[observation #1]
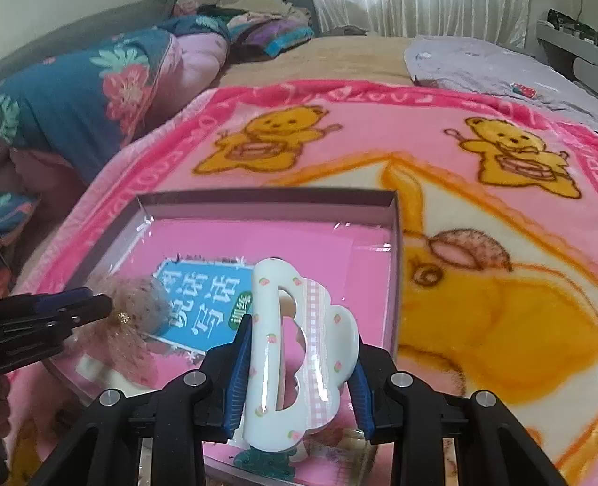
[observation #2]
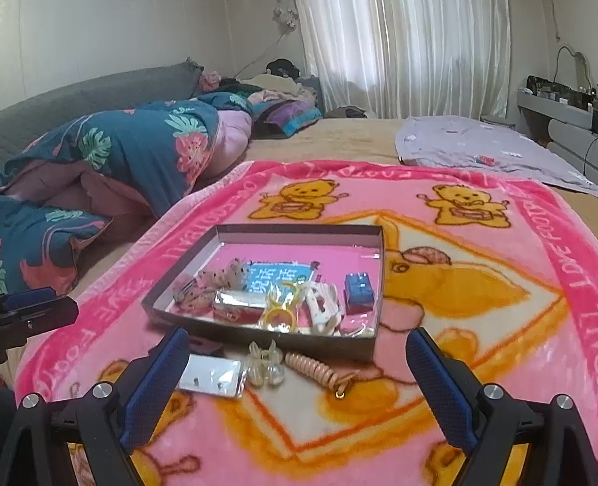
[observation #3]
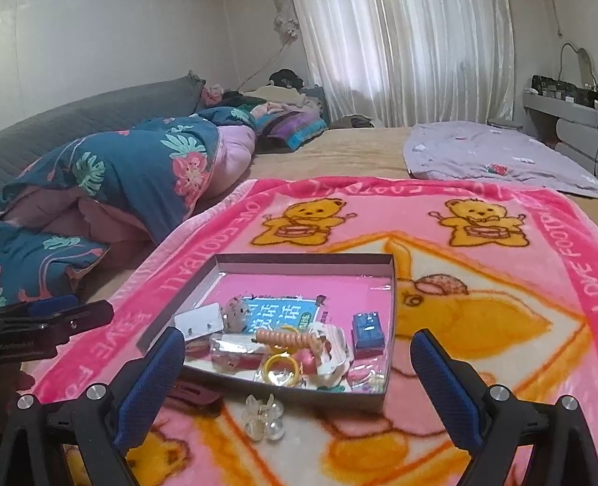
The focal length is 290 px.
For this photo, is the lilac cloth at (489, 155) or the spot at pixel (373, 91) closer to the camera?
the lilac cloth at (489, 155)
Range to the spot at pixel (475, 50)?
roughly 180.1 cm
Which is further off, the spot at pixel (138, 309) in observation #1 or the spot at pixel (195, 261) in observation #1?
the spot at pixel (195, 261) in observation #1
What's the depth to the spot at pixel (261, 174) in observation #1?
roughly 34.9 cm
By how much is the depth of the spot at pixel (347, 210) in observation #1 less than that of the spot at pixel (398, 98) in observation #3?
204.3 cm
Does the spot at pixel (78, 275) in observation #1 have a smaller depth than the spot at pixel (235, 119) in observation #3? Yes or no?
yes
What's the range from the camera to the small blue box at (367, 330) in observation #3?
roughly 29.4 cm
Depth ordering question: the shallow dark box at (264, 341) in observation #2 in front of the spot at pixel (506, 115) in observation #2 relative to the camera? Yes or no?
yes
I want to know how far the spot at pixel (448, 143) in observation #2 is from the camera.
roughly 94.9 cm
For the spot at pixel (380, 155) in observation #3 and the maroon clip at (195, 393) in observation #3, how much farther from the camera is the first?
roughly 75.4 cm
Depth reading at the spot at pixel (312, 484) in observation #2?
roughly 16.8 cm
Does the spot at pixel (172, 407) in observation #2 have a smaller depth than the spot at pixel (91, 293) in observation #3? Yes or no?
yes
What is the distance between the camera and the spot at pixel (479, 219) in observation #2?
roughly 48.3 cm
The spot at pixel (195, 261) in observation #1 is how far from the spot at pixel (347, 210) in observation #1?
roughly 14.9 cm
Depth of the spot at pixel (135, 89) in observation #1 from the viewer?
roughly 42.7 cm
